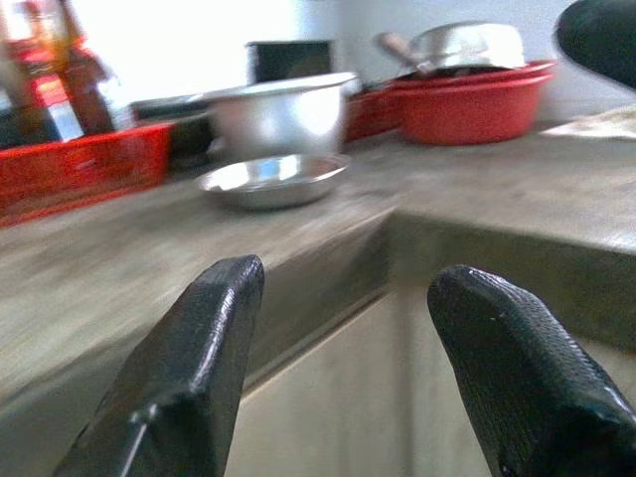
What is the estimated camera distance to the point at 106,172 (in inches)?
20.53

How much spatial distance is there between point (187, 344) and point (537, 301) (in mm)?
63

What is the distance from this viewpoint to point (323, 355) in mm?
365

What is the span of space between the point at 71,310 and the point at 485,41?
0.672m

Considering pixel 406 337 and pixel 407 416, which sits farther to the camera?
pixel 407 416

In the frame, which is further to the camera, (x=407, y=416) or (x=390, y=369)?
(x=407, y=416)

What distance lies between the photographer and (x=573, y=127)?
2.321 feet

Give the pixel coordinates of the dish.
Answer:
(274,182)

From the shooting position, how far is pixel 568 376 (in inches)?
2.32

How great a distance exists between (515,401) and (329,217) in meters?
0.332

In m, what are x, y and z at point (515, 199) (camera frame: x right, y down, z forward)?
(0.191, -0.037, 0.399)

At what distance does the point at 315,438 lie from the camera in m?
0.386

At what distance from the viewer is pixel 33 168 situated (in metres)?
0.455

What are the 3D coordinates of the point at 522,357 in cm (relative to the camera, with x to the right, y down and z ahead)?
(3.2, 2.0, 6.5)

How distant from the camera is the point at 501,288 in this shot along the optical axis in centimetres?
8.1

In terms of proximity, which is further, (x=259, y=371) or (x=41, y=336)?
(x=259, y=371)

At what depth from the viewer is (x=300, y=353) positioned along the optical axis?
343 mm

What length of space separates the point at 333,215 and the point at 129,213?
0.242 meters
